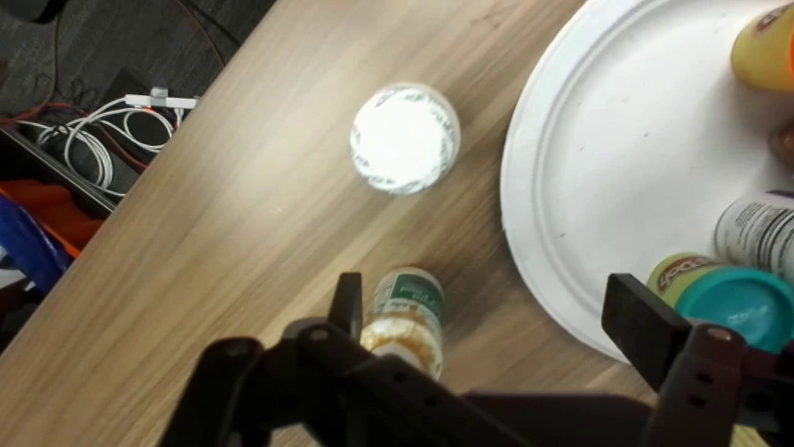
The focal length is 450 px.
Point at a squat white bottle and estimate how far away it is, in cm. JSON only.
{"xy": [405, 137], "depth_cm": 16.9}
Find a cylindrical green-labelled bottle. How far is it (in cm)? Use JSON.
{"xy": [413, 295], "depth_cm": 22.5}
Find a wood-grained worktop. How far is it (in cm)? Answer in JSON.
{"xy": [247, 216], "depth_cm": 27.2}
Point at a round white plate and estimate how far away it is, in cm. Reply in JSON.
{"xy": [526, 185], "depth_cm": 23.1}
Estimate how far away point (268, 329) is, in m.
0.29
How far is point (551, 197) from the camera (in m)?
0.24
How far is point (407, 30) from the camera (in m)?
0.24
